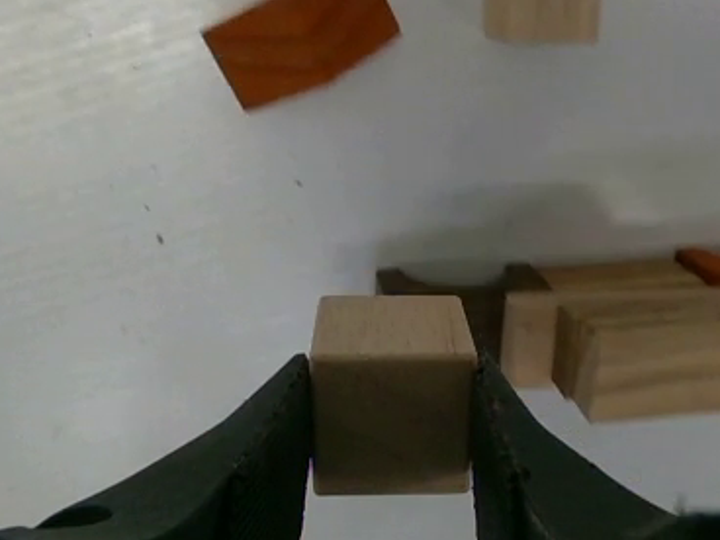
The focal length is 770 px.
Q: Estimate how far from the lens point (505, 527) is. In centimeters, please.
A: 8.4 centimeters
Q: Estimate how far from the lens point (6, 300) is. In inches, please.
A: 10.8 inches
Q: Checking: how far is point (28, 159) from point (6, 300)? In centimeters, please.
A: 5.1 centimeters
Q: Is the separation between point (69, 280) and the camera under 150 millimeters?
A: no
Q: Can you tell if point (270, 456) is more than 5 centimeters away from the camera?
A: yes
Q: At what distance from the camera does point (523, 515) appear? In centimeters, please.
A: 7.5 centimeters
